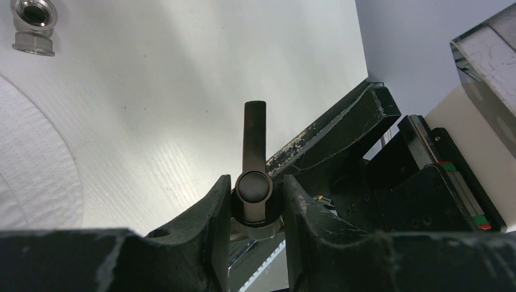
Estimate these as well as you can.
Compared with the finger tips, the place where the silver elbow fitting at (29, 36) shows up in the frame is higher.
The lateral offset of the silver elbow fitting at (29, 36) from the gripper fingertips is 176 millimeters left.
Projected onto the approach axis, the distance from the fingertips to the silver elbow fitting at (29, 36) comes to 113 millimeters.
